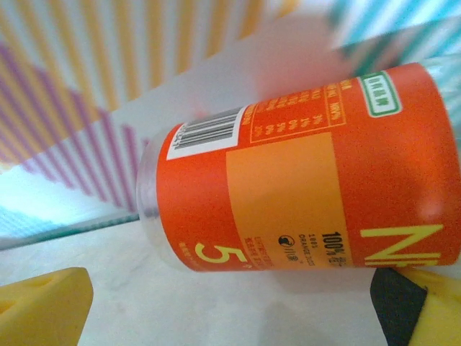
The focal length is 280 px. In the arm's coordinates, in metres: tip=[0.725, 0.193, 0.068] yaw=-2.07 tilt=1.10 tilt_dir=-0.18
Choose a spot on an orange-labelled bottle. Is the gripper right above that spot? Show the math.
Orange-labelled bottle: at (302, 181)
Spot straight below the gripper: (282, 296)
Offset right in the picture ≈ 0.034 m
Offset up in the picture ≈ 0.016 m
Picture right, in the arm's axes = (cos(yaw), sin(yaw)) = (cos(-2.07), sin(-2.07)) = (-0.479, -0.878)
Picture up, in the arm's axes = (-sin(yaw), cos(yaw)) = (0.878, -0.479)
Move = offset right × picture right + offset up × picture up = 0.034 × (-0.479, -0.878) + 0.016 × (0.878, -0.479) = (-0.002, -0.038) m
Goal = tip + move = (0.725, 0.193) + (-0.002, -0.038) = (0.723, 0.155) m
Length of the move = √((-0.002)² + (-0.038)²) = 0.038 m
Lined up (within 0.02 m)? 0.038 ≥ 0.02, so no
